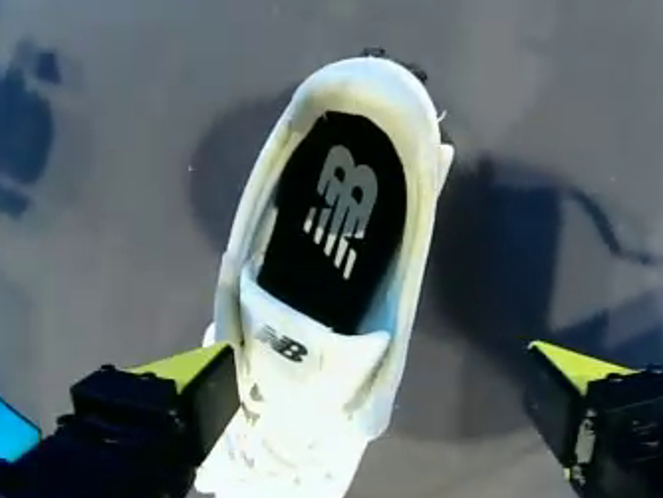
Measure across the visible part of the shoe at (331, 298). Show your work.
True size ≈ 7.5 cm
Opposite edges: (218, 271), (413, 318)
Size in the image = √((413 - 218)² + (318 - 271)²) = 201 px
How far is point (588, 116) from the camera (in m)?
0.242
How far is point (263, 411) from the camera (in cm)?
15.7
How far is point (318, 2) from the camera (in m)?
0.232
